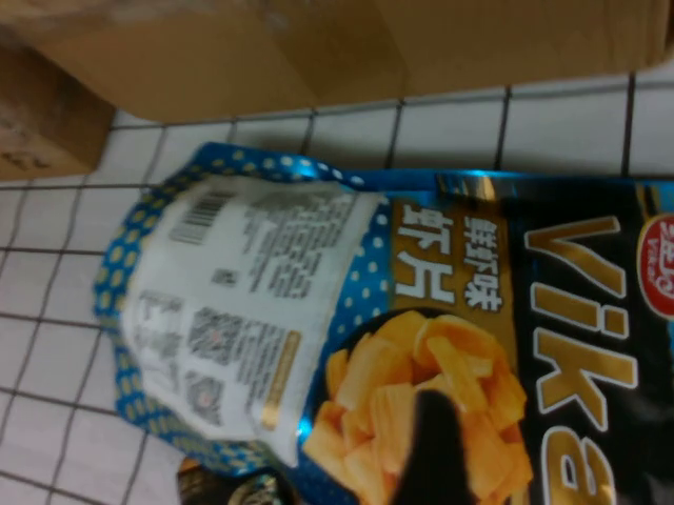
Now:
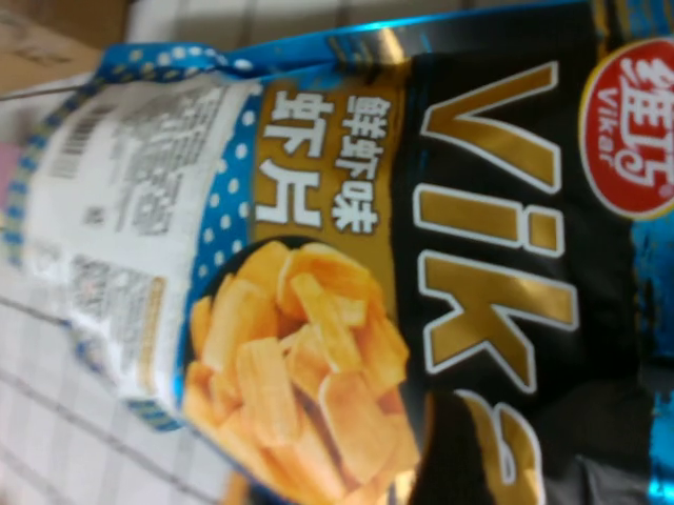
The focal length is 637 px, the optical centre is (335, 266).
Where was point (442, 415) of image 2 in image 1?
on the gripper
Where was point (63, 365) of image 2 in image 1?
out of view
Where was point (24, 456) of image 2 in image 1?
out of view
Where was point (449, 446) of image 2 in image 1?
on the gripper
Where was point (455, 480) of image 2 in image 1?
on the gripper
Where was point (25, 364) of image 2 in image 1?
out of view
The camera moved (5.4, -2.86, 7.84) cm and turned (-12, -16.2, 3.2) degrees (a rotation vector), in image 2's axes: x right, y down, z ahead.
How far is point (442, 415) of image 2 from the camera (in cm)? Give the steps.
Match in image 1: it moves with the camera, so can't triangulate
Depth by eye ~ 10.3 cm
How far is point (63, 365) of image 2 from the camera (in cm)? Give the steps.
Match in image 1: out of view, so can't triangulate
Depth by eye ~ 30.5 cm
